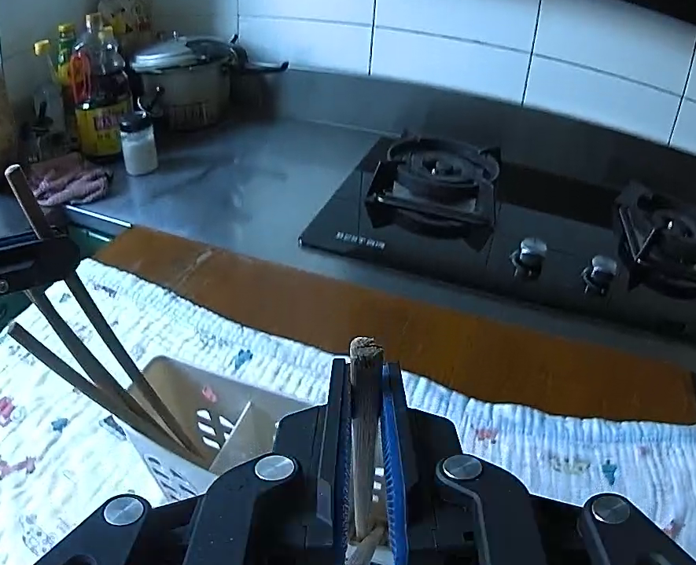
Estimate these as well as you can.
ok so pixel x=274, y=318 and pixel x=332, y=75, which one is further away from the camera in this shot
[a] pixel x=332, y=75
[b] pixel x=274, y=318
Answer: [a]
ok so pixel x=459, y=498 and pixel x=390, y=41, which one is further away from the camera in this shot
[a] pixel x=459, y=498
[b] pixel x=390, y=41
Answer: [b]
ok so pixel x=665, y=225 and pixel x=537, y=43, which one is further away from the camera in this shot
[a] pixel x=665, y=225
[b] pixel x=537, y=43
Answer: [b]
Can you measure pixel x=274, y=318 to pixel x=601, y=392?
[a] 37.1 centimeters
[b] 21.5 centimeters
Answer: [a]
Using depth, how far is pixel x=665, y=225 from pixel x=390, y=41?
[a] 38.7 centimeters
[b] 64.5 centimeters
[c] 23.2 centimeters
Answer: [b]
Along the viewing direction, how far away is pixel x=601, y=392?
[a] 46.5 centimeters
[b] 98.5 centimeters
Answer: [a]
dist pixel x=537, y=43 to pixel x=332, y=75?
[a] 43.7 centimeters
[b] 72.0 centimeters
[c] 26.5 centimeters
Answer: [a]
